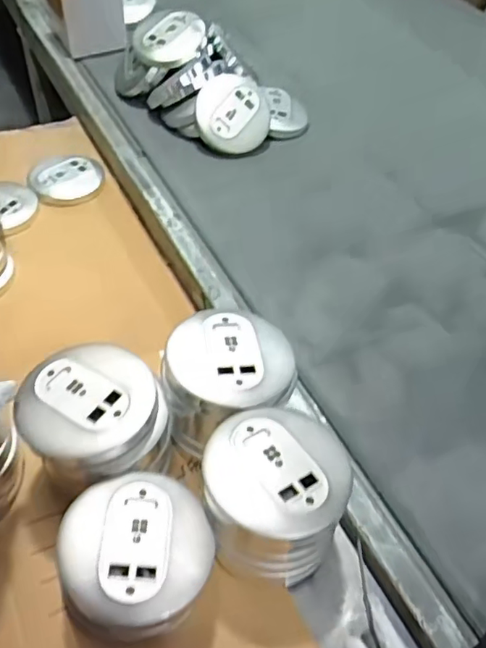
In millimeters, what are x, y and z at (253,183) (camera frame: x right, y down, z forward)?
(13, -210, 897)

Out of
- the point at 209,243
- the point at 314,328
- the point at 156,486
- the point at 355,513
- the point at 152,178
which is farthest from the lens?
the point at 152,178

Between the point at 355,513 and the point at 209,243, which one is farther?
the point at 209,243

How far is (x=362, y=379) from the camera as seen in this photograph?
26.10 inches

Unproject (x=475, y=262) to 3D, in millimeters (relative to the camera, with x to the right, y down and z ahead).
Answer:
(310, -75, 766)

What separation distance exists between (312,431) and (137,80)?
775 mm

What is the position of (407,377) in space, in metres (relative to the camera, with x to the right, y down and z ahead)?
(0.195, 0.068, 0.650)

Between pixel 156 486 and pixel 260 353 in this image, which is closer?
pixel 156 486

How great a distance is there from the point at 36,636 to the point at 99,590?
11.2cm

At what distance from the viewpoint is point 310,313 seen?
73.2 cm

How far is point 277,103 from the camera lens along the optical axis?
1005 millimetres

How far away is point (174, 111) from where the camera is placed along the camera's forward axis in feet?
3.229

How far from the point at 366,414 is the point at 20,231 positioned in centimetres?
59.8

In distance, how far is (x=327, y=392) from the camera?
65.3cm

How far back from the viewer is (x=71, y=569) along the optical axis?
1.320 ft

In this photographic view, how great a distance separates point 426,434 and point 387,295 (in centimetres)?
20.6

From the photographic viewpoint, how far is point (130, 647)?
442 mm

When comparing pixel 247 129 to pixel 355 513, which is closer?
pixel 355 513

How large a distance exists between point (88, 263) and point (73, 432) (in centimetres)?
42.2

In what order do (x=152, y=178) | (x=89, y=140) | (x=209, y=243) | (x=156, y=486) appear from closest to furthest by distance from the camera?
(x=156, y=486) → (x=209, y=243) → (x=152, y=178) → (x=89, y=140)

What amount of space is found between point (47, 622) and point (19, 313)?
44.5 centimetres

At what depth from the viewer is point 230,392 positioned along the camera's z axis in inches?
20.38

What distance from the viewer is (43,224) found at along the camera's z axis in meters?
0.880
